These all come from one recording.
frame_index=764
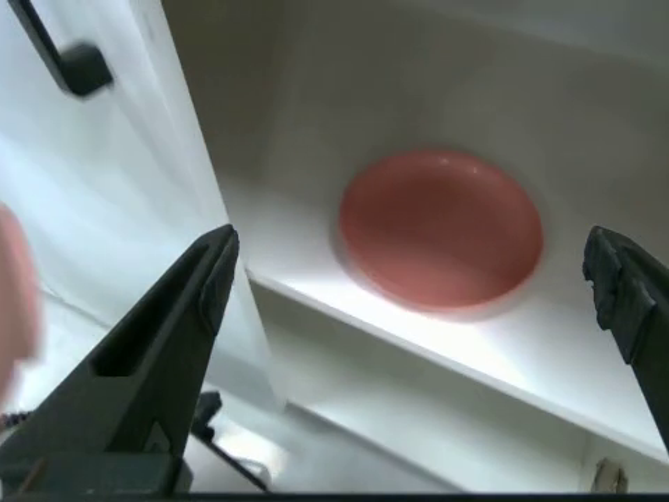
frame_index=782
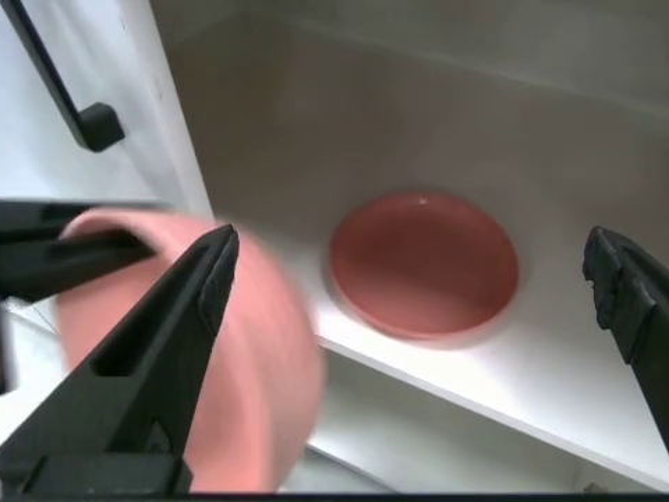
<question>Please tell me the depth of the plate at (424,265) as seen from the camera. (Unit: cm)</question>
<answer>38 cm</answer>
